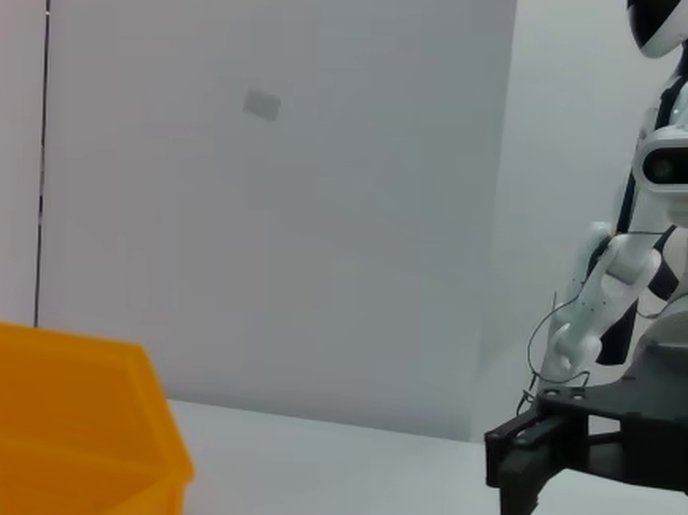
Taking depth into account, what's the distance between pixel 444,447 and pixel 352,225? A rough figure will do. approx. 20 cm
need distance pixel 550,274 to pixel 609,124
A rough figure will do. approx. 37 cm
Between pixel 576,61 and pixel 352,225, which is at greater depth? pixel 576,61
